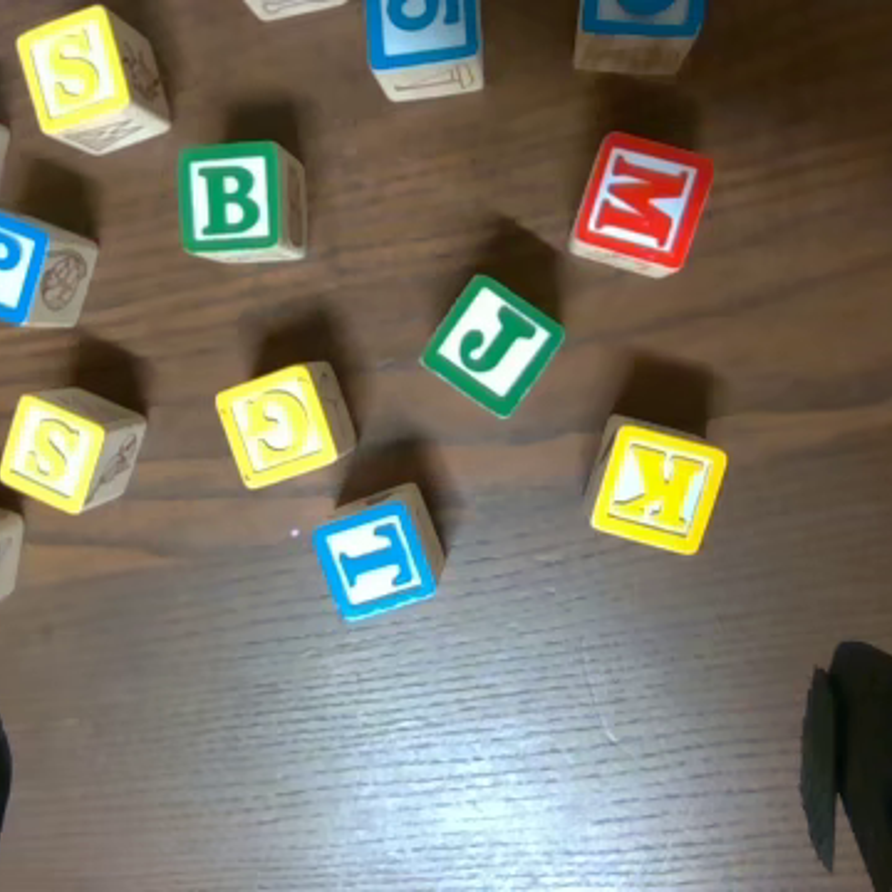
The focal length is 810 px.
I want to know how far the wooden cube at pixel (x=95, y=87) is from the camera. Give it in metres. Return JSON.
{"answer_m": 0.233}
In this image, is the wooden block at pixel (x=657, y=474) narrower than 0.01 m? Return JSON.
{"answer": false}
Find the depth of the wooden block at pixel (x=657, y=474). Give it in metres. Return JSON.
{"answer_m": 0.219}
